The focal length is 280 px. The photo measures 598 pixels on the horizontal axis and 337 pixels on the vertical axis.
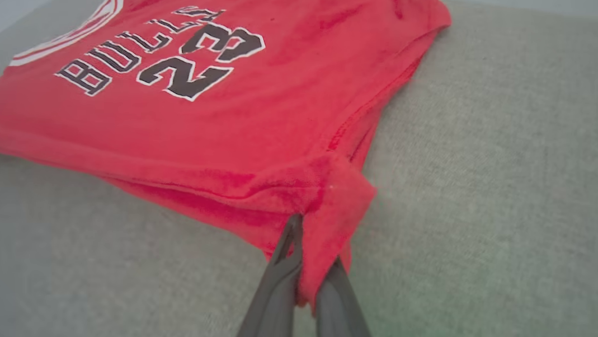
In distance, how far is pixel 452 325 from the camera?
12.0cm

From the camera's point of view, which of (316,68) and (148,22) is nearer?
(316,68)

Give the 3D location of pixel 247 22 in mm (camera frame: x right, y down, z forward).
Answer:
(-48, -136, 256)

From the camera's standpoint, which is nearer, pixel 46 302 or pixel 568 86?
pixel 46 302

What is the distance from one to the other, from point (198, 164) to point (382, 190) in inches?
4.25

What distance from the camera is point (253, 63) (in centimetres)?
21.9

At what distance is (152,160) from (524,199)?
8.50 inches

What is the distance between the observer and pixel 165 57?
9.42 inches

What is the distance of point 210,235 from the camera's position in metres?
0.154

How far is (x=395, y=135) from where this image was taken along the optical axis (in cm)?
17.6

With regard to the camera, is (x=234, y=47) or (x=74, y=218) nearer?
(x=74, y=218)

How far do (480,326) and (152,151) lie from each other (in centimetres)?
20.1

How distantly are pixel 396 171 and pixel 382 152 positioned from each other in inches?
0.59

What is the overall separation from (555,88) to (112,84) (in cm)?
34.2

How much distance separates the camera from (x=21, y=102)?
0.217m

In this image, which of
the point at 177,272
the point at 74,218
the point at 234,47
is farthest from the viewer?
the point at 234,47

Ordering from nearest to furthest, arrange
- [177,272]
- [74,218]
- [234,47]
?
[177,272] < [74,218] < [234,47]

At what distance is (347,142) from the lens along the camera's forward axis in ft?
0.534

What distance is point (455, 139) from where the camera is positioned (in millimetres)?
171

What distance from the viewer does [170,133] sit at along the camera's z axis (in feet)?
0.599

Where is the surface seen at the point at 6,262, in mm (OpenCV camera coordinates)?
(-193, 62, 171)

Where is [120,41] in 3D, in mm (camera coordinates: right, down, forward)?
(-172, -122, 261)

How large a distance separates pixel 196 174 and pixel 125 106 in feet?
0.341
